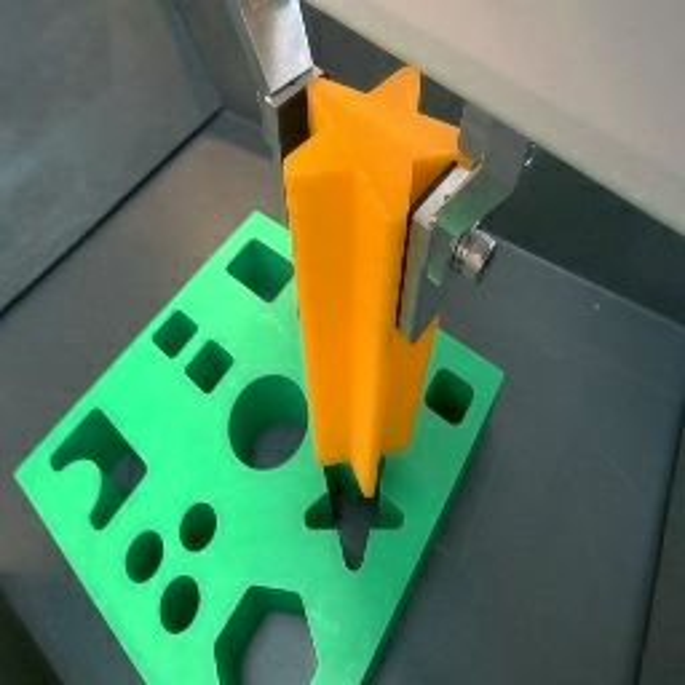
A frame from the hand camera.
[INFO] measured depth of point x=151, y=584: 22.9 cm.
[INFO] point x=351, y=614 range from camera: 21.5 cm.
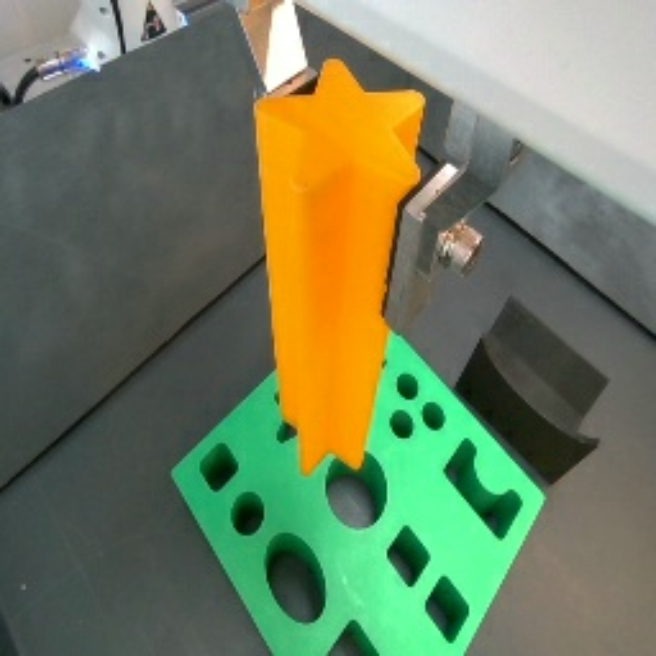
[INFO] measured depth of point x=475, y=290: 51.3 cm.
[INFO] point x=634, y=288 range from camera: 50.1 cm.
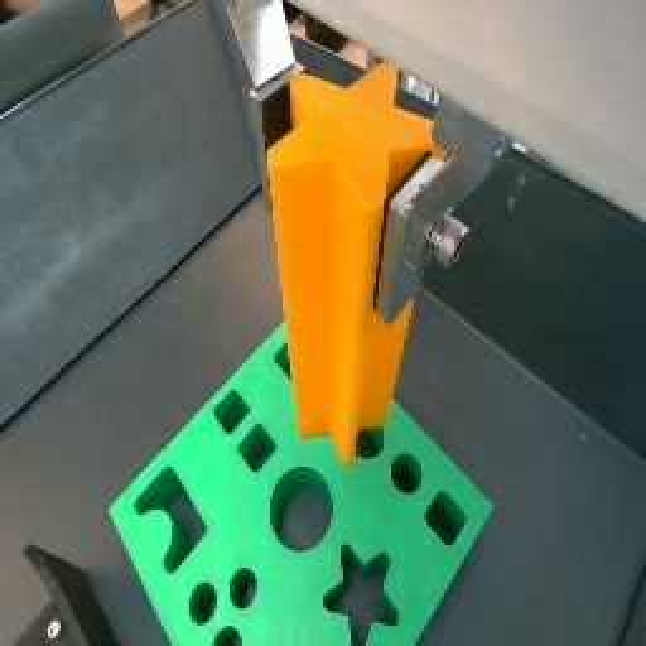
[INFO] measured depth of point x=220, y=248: 53.7 cm.
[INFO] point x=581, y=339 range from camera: 36.1 cm.
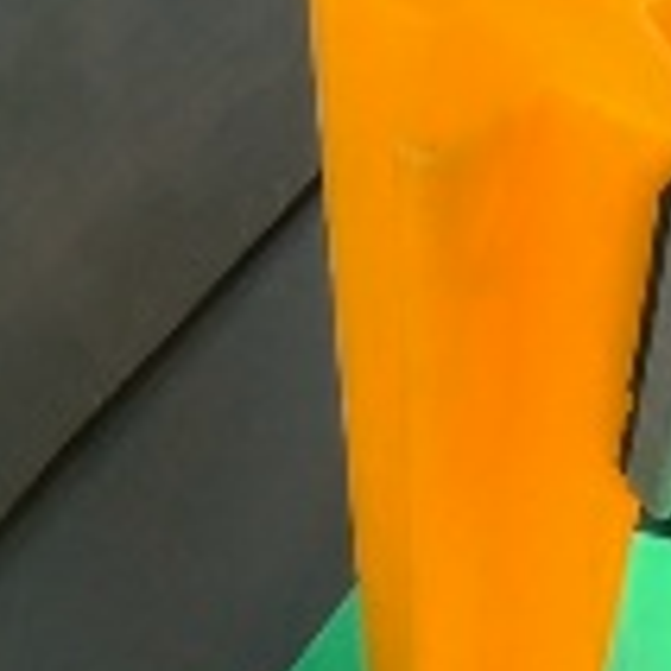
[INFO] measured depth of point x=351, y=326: 15.1 cm.
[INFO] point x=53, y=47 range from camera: 35.8 cm.
